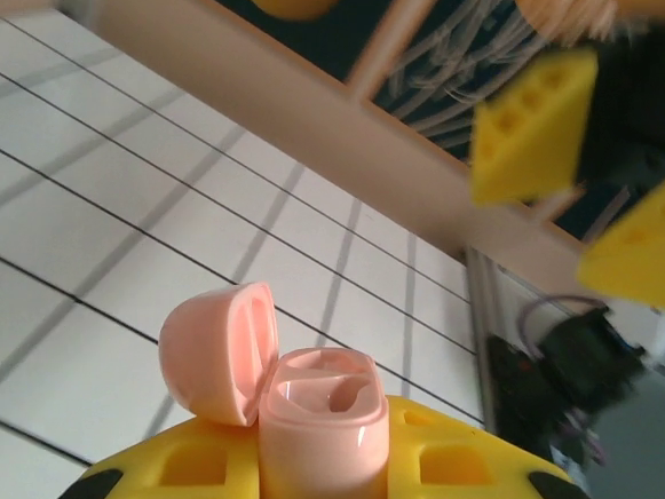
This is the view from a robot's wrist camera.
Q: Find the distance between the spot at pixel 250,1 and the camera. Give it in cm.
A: 64
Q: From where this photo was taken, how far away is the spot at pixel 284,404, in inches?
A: 3
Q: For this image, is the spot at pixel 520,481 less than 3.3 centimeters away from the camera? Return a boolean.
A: false
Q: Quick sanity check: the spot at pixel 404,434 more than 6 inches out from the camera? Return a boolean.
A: false
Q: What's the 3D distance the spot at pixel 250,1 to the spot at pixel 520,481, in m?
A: 0.71
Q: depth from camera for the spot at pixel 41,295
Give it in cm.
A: 32
